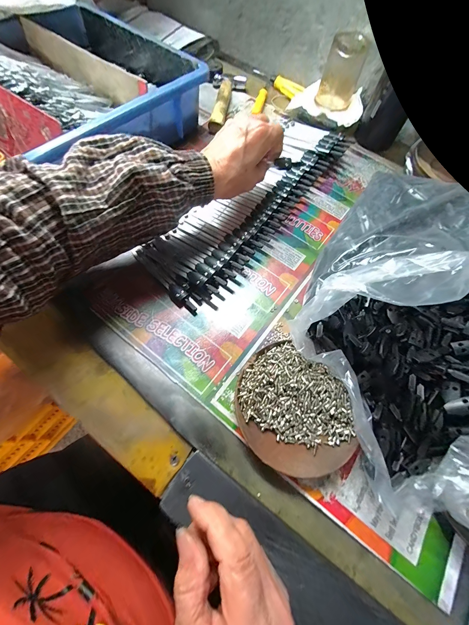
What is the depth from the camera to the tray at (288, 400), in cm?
22.7
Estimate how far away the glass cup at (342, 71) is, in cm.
39.0
